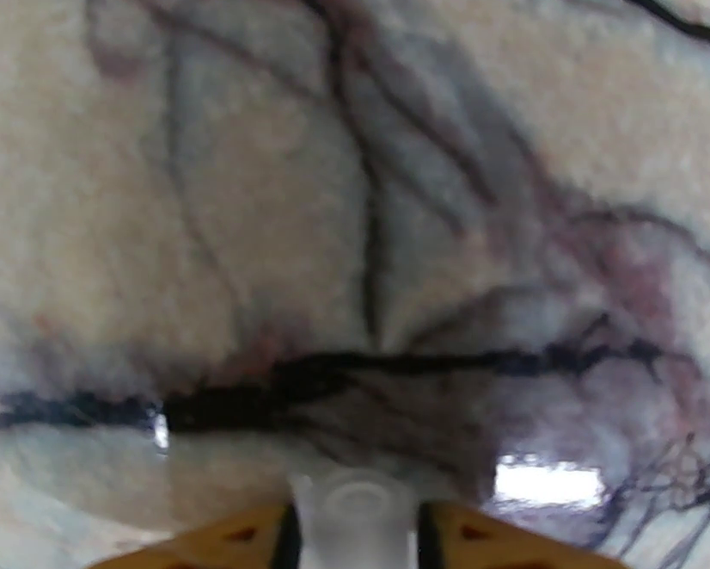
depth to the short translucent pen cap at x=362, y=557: 8.7cm
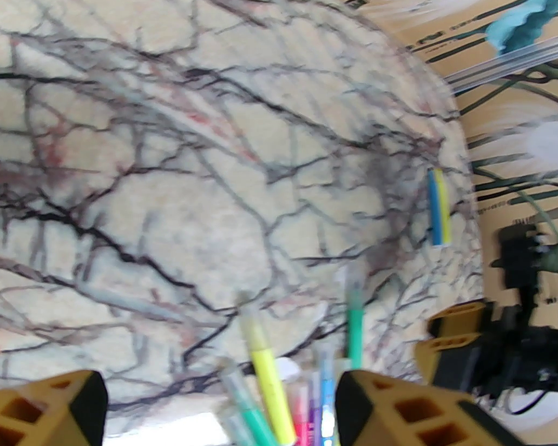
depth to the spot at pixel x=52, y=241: 17.4cm
